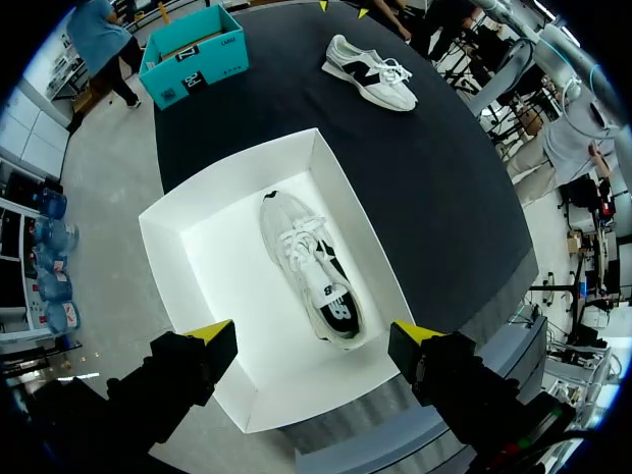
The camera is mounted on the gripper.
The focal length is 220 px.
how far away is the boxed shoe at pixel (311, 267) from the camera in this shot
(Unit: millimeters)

~312 millimeters

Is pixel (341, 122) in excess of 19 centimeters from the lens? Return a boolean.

true

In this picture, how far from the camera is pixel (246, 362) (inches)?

~14.0 inches

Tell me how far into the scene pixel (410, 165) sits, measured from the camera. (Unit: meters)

~0.459 meters

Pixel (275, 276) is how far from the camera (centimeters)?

~39.0 centimeters

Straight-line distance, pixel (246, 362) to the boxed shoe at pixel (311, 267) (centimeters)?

~24.4 centimeters

